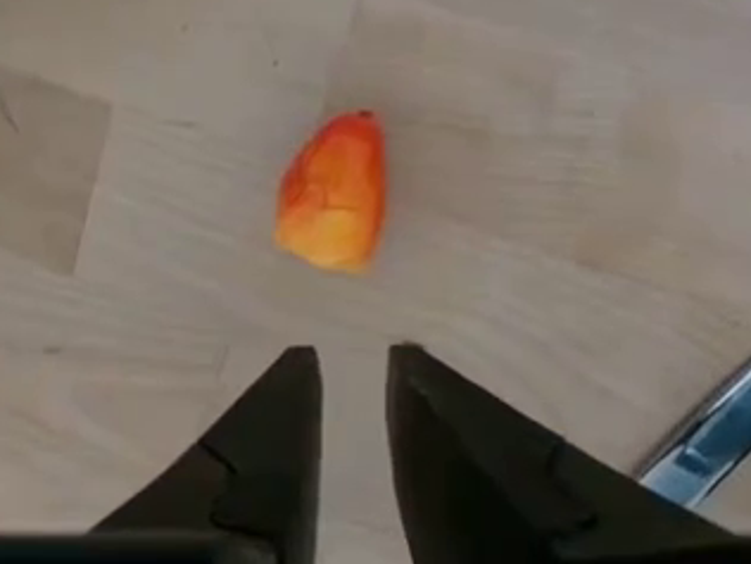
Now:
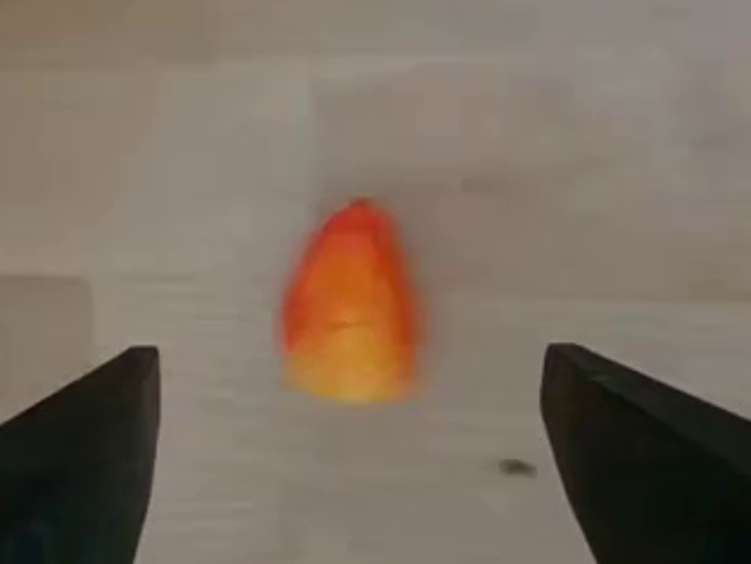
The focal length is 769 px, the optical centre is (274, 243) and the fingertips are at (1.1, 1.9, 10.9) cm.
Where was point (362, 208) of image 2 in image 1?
[367, 119]
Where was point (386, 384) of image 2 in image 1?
[353, 260]
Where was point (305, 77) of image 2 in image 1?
out of view
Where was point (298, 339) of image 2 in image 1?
[294, 208]
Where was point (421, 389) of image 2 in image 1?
[371, 269]
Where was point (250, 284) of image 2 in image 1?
[247, 147]
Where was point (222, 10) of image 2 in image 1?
out of view
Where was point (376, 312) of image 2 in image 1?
[362, 205]
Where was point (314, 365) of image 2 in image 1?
[302, 232]
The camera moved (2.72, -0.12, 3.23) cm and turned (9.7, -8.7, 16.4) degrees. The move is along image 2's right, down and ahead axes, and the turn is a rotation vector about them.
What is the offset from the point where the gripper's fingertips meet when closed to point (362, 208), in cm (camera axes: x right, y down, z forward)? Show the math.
Same point in image 1: (367, 119)
Lens distortion: small
Without the rotation = (367, 119) rotated by (-9.7, 8.7, -16.4) degrees = (464, 209)
Shift in x = 464 − 362 = 102 px
Pixels from centre = 464 − 274 = 190 px
Depth = (focal length × move right − pixels from centre × move ahead) ÷ shift = (769 × 2.72 − 190 × 3.23) ÷ 102 = (2091.68 − 613.7) ÷ 102 = 1477.98 ÷ 102 = 14.5 cm
Right of the camera = (x − centre x) × depth ÷ focal length = (362 − 274) × 14.5 ÷ 769 = 1.7 cm
Down from the camera = (y − centre y) × depth ÷ focal length = (208 − 243) × 14.5 ÷ 769 = -0.7 cm
Offset = (right, down, depth) − fingertips = (1.7, -0.7, 14.5) − (1.1, 1.9, 10.9) = (0.6, -2.6, 3.6) cm
Would closing now pinch that exact spot? no
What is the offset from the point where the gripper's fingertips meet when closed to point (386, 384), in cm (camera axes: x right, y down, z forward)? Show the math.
Same point in image 1: (353, 260)
Lens distortion: small
Without the rotation = (353, 260) rotated by (-9.7, 8.7, -16.4) degrees = (495, 351)
Shift in x = 495 − 386 = 109 px
Pixels from centre = 495 − 274 = 221 px
Depth = (focal length × move right − pixels from centre × move ahead) ÷ shift = (769 × 2.72 − 221 × 3.23) ÷ 109 = (2091.68 − 713.83) ÷ 109 = 1377.85 ÷ 109 = 12.6 cm
Right of the camera = (x − centre x) × depth ÷ focal length = (386 − 274) × 12.6 ÷ 769 = 1.8 cm
Down from the camera = (y − centre y) × depth ÷ focal length = (384 − 243) × 12.6 ÷ 769 = 2.3 cm
Offset = (right, down, depth) − fingertips = (1.8, 2.3, 12.6) − (1.1, 1.9, 10.9) = (0.7, 0.4, 1.7) cm
Would closing now pinch that exact spot? no
